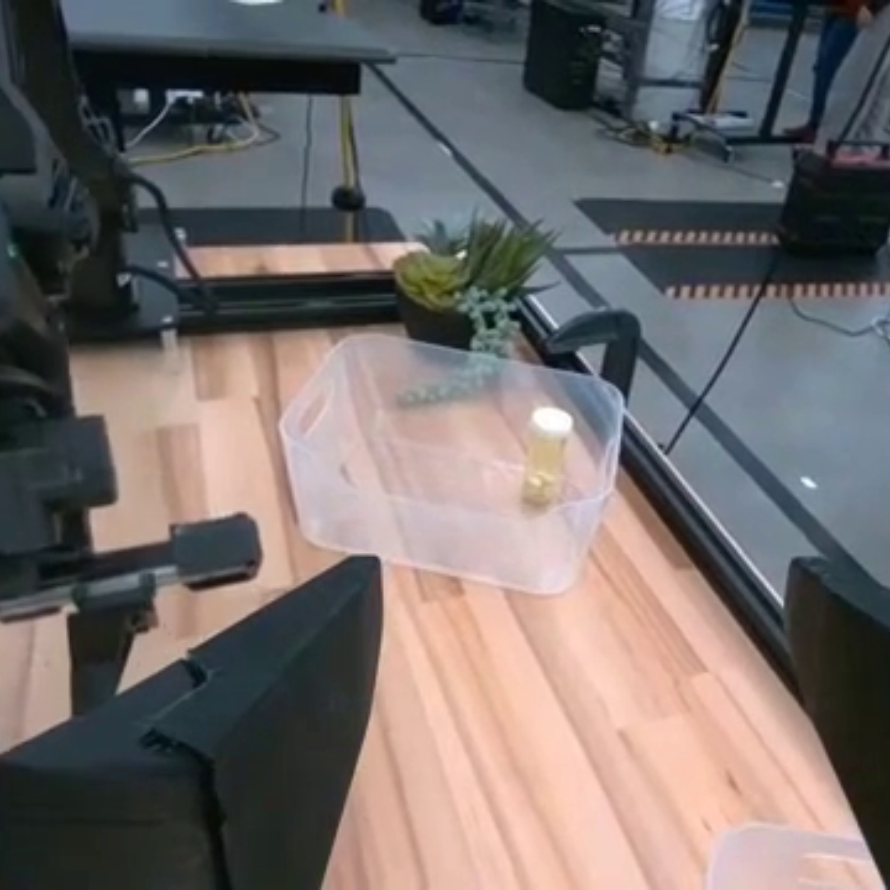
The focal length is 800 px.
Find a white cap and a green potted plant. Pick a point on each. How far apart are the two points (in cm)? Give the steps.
White cap: pixel (550, 419), depth: about 53.0 cm
Green potted plant: pixel (461, 280), depth: about 66.4 cm
Gap in the image plane: about 13.8 cm
Depth gap = 66.4 - 53.0 = 13.4 cm
Total distance = sqrt(gap in the image plane^2 + depth gap^2) = sqrt(13.8^2 + 13.4^2) = 19.2 cm
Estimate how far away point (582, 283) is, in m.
2.874
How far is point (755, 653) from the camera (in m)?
0.472
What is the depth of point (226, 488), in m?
0.528
